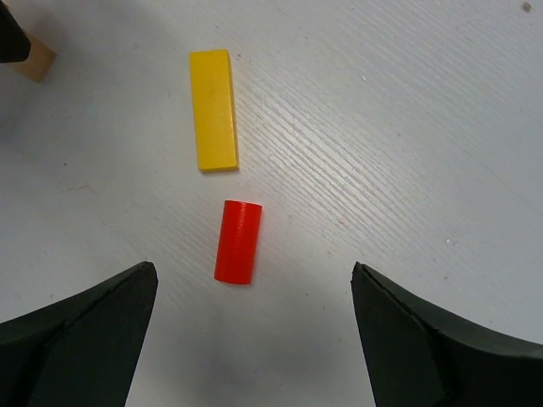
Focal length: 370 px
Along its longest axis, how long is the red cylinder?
5.0 cm

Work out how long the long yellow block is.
7.6 cm

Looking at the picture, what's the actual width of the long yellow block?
2.6 cm

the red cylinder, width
2.3 cm

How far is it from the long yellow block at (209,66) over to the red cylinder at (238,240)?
11.2 cm

